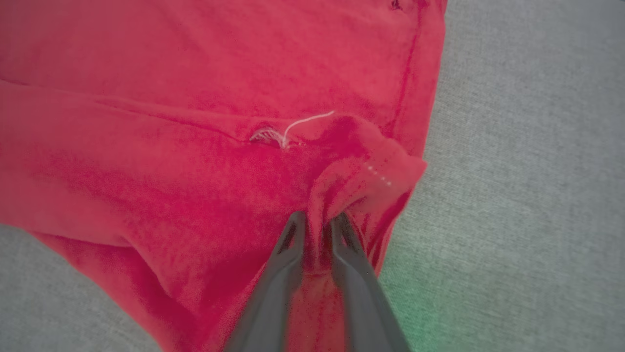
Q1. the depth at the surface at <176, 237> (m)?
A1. ~0.106 metres

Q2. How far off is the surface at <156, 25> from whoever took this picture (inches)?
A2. ~5.4 inches

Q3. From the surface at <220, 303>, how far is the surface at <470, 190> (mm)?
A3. ~126 millimetres

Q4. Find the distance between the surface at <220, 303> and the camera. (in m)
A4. ~0.101 metres

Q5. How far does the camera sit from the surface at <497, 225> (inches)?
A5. ~4.5 inches

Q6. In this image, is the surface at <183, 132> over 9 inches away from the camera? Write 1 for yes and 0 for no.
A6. 0

